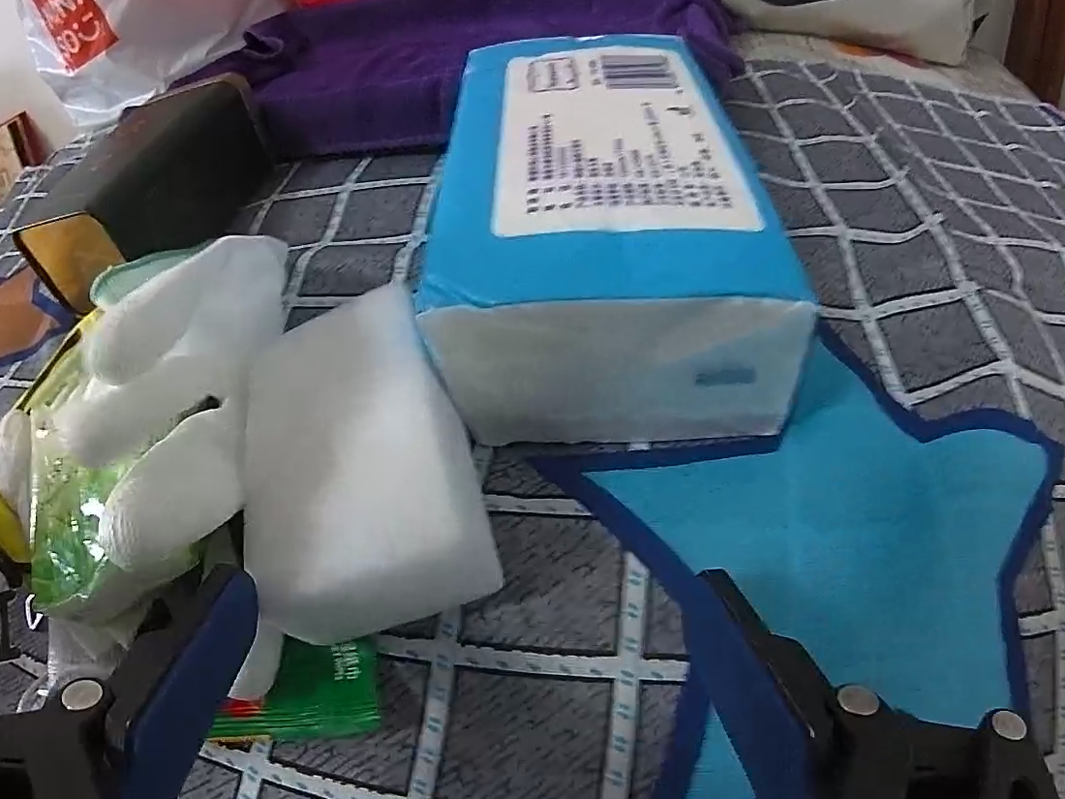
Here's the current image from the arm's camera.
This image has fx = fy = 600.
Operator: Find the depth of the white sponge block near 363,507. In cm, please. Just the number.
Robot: 12.4
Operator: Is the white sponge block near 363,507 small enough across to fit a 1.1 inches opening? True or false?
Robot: False
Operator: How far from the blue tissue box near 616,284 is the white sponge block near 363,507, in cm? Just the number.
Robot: 7.0
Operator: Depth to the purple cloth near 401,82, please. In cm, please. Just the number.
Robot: 24.7
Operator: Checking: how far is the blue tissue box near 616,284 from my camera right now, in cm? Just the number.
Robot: 11.8
